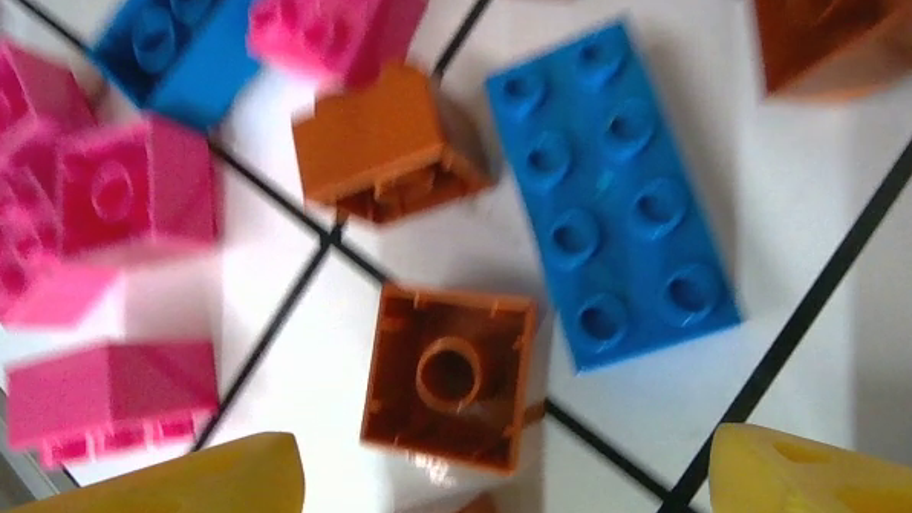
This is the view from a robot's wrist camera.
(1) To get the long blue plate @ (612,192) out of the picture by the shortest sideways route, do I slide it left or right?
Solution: Right.
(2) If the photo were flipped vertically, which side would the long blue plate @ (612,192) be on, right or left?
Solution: Right.
